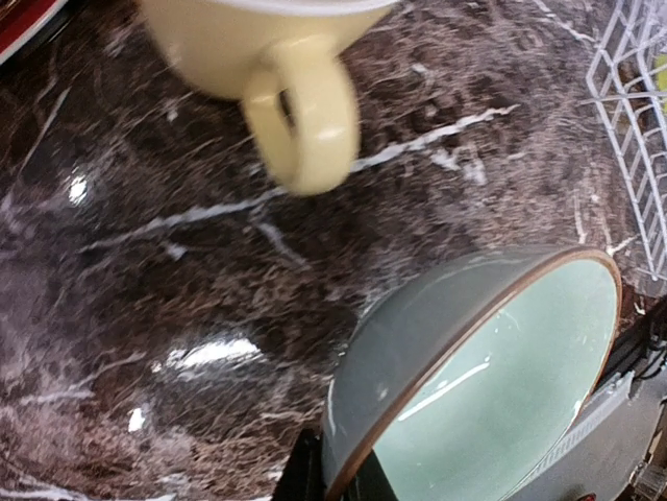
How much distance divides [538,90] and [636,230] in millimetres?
242

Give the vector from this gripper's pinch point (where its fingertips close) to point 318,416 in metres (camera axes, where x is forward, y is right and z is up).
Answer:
(0.095, -0.006, -0.039)

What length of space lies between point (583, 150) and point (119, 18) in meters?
0.348

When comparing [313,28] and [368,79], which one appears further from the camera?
[368,79]

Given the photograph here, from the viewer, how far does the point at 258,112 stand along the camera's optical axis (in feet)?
0.422

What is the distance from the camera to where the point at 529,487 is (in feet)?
0.960

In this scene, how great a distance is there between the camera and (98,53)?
0.411ft

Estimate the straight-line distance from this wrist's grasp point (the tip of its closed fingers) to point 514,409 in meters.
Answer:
0.080

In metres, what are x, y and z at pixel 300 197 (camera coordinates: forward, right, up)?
(0.169, -0.011, 0.026)

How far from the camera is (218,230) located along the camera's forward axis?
0.516 ft

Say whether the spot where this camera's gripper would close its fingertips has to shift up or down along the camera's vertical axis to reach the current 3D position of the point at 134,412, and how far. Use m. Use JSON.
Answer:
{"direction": "down", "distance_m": 0.027}

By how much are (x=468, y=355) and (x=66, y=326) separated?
0.177 metres

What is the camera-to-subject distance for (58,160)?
0.127m

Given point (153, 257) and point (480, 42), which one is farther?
point (480, 42)

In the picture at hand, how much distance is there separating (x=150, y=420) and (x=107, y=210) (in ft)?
0.347

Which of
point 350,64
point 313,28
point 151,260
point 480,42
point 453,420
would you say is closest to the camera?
point 313,28

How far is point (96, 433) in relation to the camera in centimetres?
14.5

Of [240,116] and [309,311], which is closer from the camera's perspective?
[240,116]

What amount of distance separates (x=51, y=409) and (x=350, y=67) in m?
0.238

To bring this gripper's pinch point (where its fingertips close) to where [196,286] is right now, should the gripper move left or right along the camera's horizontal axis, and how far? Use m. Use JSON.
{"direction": "left", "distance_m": 0.061}

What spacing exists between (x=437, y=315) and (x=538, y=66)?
0.859ft

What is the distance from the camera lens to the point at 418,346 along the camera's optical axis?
0.065 meters

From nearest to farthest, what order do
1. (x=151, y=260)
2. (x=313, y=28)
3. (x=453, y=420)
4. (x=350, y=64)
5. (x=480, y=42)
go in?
(x=313, y=28) → (x=453, y=420) → (x=151, y=260) → (x=350, y=64) → (x=480, y=42)

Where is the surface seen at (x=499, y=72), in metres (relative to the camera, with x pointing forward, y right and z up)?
(0.205, 0.121, 0.123)

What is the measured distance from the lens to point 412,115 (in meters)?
0.184

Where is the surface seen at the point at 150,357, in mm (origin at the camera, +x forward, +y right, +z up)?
(152, -83, -50)

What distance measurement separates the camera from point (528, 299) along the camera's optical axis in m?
0.109
